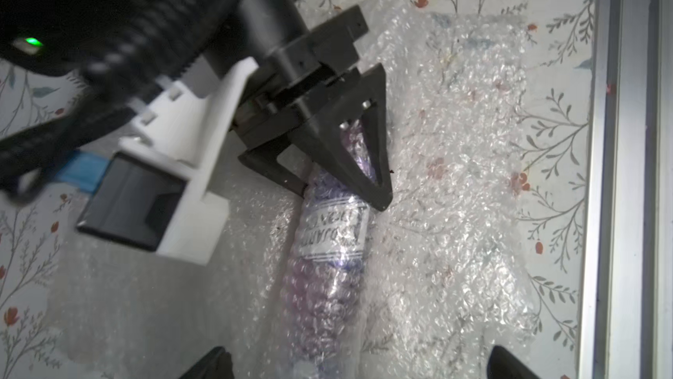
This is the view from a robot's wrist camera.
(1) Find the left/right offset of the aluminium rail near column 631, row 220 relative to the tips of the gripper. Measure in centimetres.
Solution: Right: 20.5 cm.
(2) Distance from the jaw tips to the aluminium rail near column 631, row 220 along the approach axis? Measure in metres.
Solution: Around 0.110 m.
